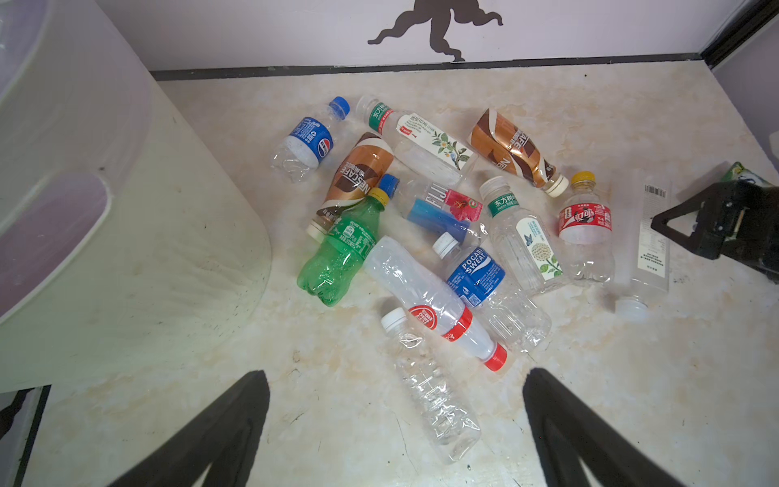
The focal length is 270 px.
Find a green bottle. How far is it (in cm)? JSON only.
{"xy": [328, 271], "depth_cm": 33.0}
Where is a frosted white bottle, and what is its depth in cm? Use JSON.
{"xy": [526, 252], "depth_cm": 34.6}
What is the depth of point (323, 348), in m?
0.35
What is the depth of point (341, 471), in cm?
30.6
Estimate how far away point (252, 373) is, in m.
0.09
